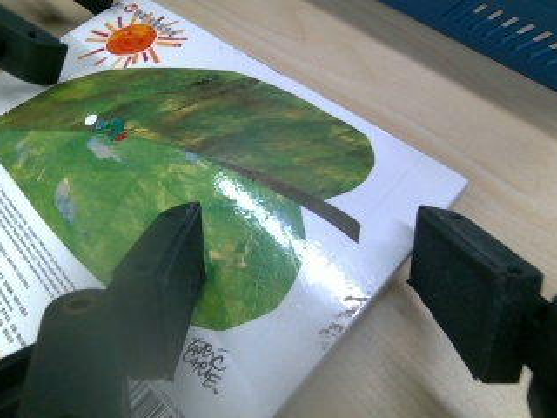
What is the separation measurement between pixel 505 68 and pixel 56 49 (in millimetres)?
182

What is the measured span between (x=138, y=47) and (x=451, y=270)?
0.535 ft

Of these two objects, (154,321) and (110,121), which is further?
(110,121)

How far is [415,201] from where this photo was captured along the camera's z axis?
0.102m

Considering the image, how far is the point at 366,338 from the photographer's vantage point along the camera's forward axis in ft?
0.355

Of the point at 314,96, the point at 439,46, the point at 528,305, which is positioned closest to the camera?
the point at 528,305

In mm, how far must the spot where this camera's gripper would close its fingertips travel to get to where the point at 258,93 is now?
57

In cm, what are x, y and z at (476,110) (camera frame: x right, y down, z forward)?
(7.6, -3.8, 14.5)

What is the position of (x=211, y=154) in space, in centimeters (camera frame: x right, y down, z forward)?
(-2.1, -1.7, 11.7)

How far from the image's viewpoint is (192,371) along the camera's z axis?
82mm

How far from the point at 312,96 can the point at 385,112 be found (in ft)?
0.107

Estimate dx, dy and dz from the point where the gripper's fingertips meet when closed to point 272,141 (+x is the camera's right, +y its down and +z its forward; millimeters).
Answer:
(-10, -27, 6)

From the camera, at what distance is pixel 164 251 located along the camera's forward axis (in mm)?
72

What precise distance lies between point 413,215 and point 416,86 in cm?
7.7

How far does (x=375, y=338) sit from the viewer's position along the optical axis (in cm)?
10.8

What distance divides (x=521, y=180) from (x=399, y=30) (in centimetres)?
8.6

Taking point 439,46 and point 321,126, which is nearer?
point 321,126

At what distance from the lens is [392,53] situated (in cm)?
16.3

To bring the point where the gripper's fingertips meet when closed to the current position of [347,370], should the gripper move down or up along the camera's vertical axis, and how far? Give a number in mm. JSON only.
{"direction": "down", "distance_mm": 38}

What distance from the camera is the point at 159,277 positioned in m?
0.065

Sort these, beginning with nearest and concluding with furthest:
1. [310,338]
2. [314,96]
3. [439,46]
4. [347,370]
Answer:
[310,338] < [347,370] < [314,96] < [439,46]

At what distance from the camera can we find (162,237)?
0.077m

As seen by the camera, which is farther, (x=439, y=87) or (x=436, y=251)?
(x=439, y=87)

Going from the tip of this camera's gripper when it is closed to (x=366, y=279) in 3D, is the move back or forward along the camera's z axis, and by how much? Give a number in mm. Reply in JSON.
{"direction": "back", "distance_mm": 22}

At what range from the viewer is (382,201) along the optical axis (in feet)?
0.332

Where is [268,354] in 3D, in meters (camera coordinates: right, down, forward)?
(-0.002, 0.032, 0.083)

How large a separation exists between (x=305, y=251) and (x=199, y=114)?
6.9 cm
